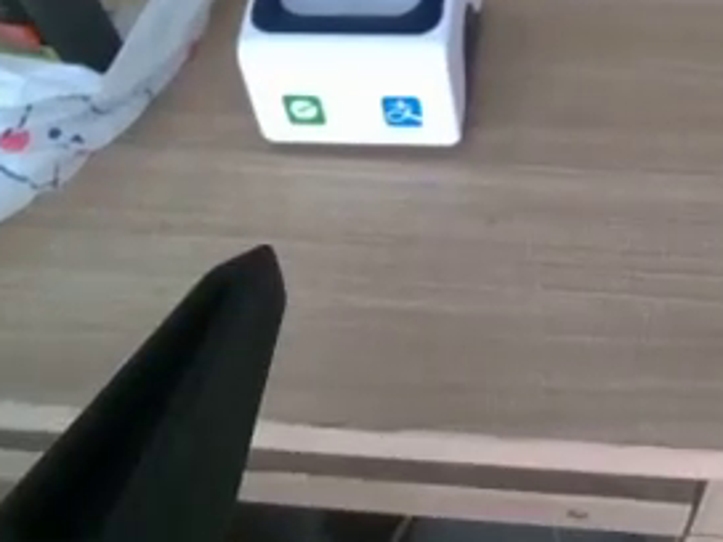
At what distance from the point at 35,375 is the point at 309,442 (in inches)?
4.66

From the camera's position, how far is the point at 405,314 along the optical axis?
14.89 inches

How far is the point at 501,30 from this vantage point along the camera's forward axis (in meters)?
0.474

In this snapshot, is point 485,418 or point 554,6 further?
point 554,6

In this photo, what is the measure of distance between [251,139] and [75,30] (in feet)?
0.308

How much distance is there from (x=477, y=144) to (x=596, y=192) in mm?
65

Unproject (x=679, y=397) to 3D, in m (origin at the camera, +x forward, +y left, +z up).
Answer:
(0.333, -0.127, -0.051)

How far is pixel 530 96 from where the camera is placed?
1.450 feet

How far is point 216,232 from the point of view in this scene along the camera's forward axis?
0.423 meters

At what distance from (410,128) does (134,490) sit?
348mm

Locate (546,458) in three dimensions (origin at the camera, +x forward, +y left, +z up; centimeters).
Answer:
(34.3, -7.4, -7.6)

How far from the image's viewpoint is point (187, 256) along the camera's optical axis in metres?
0.418

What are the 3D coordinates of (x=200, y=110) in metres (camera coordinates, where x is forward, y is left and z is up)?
(0.472, 0.078, 0.081)

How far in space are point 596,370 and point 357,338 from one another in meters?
0.102

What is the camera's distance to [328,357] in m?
0.373

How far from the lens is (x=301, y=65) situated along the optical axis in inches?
16.02

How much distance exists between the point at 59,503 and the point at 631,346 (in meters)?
0.298

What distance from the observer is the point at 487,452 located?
0.346 m

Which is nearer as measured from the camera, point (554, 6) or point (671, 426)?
point (671, 426)

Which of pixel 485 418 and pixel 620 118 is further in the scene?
pixel 620 118

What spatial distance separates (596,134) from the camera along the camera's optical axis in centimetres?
41.9
